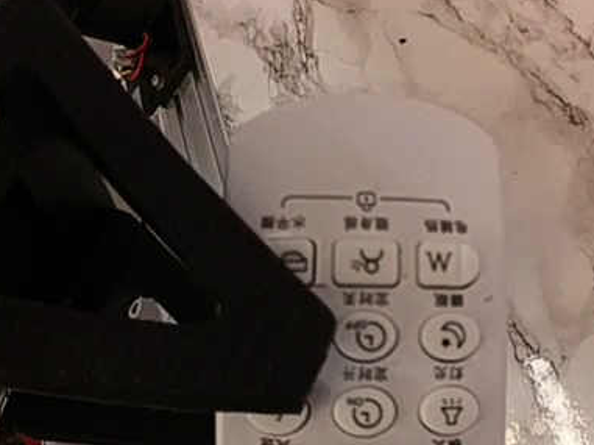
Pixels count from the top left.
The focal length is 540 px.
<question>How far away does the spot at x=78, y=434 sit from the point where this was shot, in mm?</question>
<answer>111 mm</answer>
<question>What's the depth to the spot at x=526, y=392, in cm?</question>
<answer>17.9 cm</answer>
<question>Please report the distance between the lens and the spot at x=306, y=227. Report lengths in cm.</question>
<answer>8.1 cm</answer>
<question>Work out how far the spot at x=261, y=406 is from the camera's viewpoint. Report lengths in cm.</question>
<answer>6.6 cm</answer>
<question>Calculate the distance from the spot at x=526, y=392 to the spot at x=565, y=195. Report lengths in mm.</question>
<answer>74 mm</answer>
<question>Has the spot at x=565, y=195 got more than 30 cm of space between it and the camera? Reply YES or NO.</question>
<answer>NO</answer>
